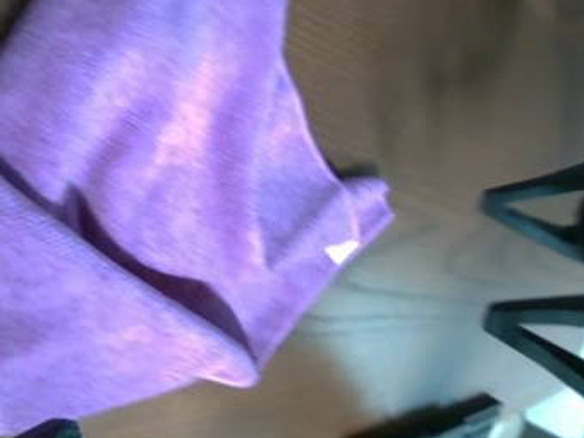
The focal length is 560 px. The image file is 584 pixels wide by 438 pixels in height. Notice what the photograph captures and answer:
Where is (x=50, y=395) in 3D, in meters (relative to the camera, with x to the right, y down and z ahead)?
(-0.100, 0.074, 0.236)

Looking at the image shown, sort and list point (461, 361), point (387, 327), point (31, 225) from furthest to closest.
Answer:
point (461, 361) > point (387, 327) > point (31, 225)

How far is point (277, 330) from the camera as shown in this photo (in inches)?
13.29

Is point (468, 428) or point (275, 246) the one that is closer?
point (275, 246)

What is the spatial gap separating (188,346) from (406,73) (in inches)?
8.66

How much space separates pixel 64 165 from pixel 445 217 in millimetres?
321

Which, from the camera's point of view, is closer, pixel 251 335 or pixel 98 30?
pixel 98 30

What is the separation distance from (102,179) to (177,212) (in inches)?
1.35

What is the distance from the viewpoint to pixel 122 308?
22.9 centimetres

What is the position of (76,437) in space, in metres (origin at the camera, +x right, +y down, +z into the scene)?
(-0.037, 0.037, 0.096)

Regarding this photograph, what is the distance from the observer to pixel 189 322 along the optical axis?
0.254 m

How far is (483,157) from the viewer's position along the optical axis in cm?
46.1

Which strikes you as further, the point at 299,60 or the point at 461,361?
the point at 461,361

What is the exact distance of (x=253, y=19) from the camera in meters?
0.238

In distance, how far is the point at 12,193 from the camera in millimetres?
191

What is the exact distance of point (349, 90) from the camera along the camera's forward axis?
1.081ft

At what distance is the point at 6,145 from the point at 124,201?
0.049 metres

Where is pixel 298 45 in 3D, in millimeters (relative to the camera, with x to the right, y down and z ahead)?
(4, -89, 294)

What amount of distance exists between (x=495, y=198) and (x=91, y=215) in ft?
0.710

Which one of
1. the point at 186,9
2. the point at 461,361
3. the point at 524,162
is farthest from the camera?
the point at 461,361

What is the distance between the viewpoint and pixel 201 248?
254 millimetres

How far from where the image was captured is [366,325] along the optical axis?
42.6 cm

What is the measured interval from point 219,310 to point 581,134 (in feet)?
1.586
